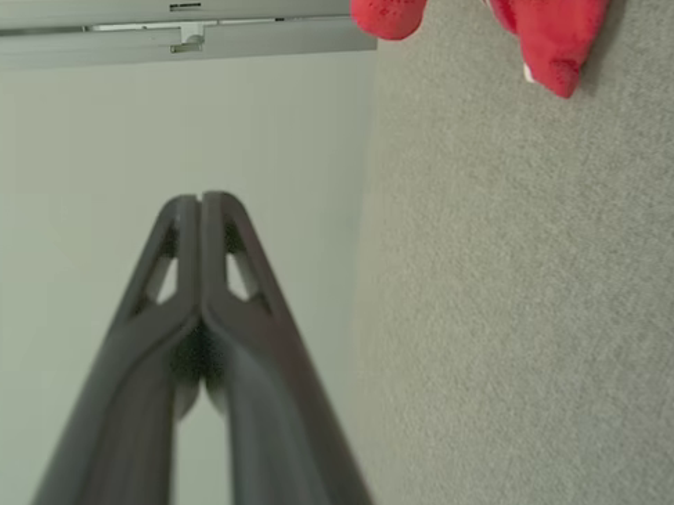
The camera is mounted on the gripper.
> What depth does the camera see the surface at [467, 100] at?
about 0.287 metres
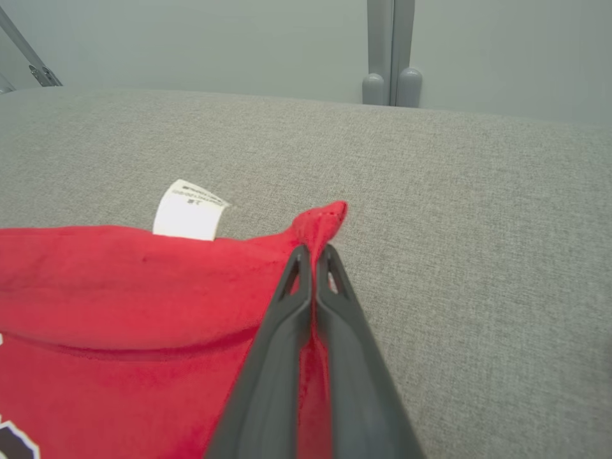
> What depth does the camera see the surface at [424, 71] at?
about 0.501 metres
